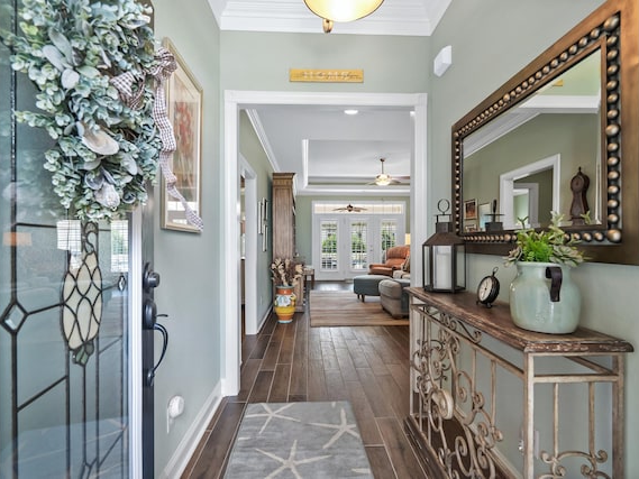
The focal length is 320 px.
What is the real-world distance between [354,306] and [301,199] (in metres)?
4.88

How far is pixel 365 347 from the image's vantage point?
11.7ft

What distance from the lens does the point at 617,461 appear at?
930 mm

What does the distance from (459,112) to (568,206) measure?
1.10 metres

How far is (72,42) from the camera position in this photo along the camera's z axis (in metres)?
0.60

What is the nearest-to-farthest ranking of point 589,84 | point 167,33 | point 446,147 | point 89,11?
1. point 89,11
2. point 589,84
3. point 167,33
4. point 446,147

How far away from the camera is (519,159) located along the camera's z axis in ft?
4.63

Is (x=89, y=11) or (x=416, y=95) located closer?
(x=89, y=11)

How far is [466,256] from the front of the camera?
1909mm

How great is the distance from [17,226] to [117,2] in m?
0.50

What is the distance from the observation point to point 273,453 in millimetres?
1790

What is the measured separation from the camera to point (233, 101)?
7.96ft

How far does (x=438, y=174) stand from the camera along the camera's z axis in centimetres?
232

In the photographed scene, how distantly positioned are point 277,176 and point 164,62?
15.4ft

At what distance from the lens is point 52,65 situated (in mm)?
586

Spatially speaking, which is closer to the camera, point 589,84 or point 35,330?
point 35,330

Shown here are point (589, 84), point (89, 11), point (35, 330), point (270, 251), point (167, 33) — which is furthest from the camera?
point (270, 251)

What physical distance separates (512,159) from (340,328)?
11.0ft

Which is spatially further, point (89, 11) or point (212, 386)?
point (212, 386)

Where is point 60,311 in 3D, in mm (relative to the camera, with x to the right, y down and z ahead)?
(-651, 181, 810)

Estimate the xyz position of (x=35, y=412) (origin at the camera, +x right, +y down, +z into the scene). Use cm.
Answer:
(-65, 39, 74)

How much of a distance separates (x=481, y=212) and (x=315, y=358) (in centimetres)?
221

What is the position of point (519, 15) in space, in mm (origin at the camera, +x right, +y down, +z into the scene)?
(895, -1004, 1439)
